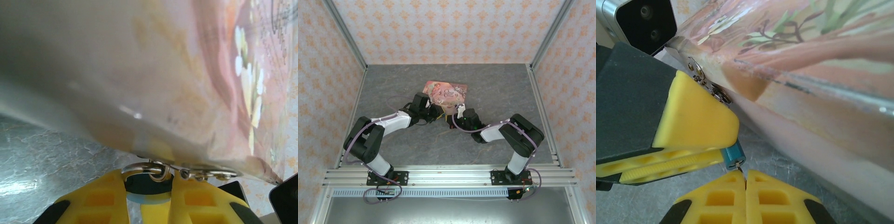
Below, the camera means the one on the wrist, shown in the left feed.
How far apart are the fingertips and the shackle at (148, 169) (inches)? approx. 0.5 in
